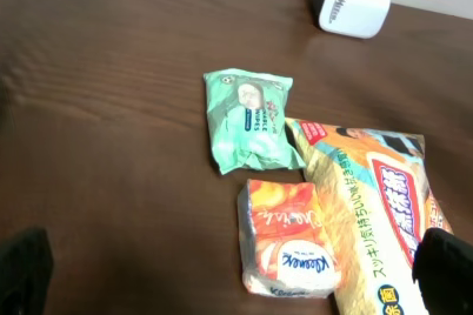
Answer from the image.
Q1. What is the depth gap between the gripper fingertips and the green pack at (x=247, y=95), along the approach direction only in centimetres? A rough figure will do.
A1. Roughly 22 centimetres.

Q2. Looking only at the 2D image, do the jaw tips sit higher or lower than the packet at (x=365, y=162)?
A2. The jaw tips are lower in the 2D image.

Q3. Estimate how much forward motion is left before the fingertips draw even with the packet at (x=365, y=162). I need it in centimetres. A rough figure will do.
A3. Roughly 15 centimetres.

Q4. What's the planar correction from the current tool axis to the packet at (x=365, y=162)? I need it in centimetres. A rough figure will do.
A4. Shift 9 centimetres right and 7 centimetres down.

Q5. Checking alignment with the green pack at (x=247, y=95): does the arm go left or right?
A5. Right.

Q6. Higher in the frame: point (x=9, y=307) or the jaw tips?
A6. The jaw tips are higher in the frame.

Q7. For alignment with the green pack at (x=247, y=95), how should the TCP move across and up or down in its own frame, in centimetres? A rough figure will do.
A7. 1 centimetre right, 5 centimetres down.

